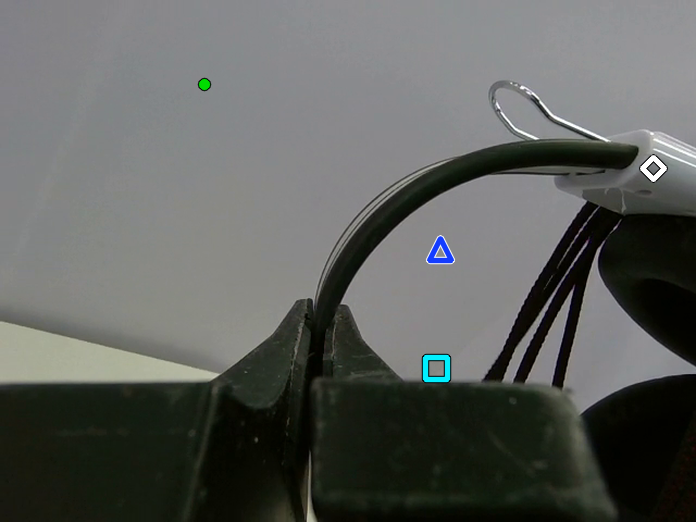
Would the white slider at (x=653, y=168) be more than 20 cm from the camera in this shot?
No

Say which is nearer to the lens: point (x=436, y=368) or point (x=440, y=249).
Point (x=440, y=249)

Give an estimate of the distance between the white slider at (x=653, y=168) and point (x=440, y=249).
62.8 cm

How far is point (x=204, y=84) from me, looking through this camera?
49.2 cm

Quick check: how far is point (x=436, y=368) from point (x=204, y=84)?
75.6 cm

